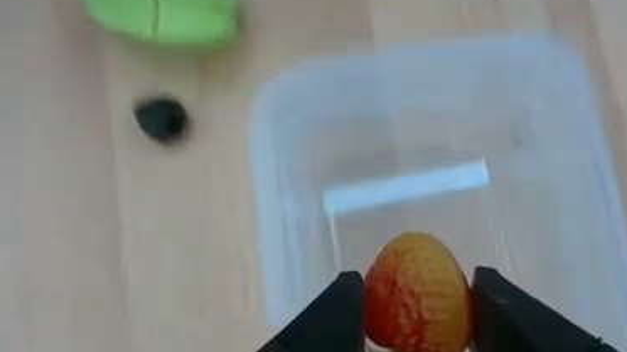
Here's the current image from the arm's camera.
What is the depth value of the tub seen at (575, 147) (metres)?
0.258 metres
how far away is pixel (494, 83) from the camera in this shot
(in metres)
0.266 metres
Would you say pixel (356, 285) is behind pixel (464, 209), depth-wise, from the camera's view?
No
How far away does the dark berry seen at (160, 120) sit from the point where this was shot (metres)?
0.265 metres
